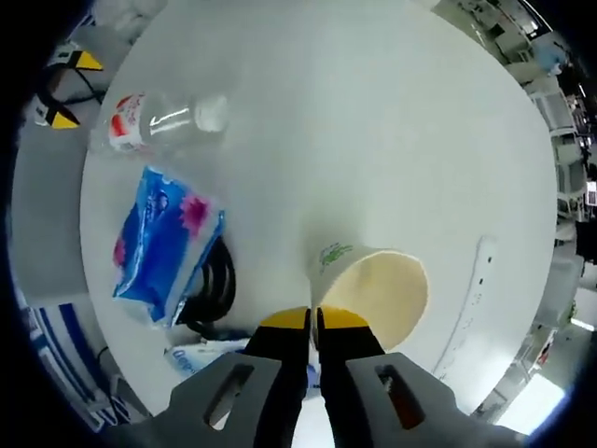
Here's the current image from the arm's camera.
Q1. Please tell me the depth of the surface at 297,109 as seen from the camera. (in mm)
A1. 162 mm.

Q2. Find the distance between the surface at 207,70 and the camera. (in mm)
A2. 149 mm.

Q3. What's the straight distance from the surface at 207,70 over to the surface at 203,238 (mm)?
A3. 181 mm.

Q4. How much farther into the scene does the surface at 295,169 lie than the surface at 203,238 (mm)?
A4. 33 mm.

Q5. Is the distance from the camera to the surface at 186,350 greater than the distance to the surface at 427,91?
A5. No.

